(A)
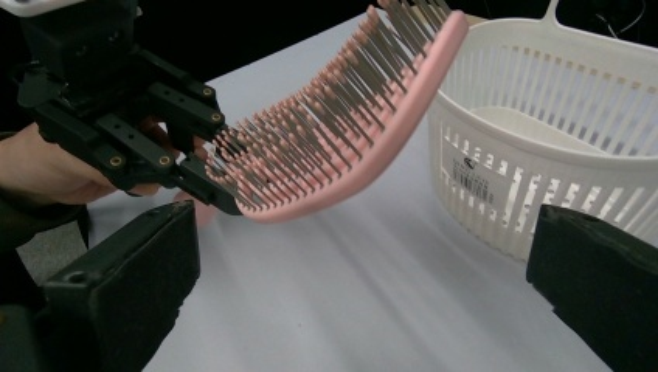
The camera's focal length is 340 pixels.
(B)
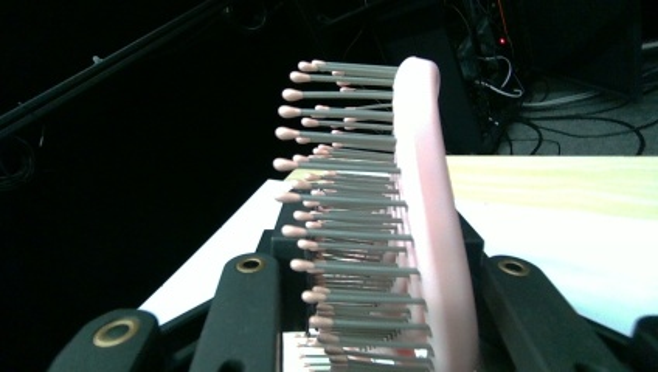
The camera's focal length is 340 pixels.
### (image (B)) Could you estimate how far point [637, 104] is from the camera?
113.9 cm, roughly.

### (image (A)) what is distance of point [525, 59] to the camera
About 24.5 cm from the camera.

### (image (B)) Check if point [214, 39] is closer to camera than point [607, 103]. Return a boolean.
True

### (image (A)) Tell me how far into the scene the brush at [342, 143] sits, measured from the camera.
I'd estimate 10.6 cm.

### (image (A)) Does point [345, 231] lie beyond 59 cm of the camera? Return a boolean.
False

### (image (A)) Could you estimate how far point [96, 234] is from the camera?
Approximately 32.0 cm.

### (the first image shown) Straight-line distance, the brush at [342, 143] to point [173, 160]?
Close to 10.9 cm.

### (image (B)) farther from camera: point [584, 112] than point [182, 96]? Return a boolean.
True

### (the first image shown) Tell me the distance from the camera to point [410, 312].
The camera is 21.0 cm from point [410, 312].

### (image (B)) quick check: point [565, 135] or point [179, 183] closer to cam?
Point [179, 183], by the look of it.

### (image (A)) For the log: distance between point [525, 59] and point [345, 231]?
Roughly 18.4 cm.

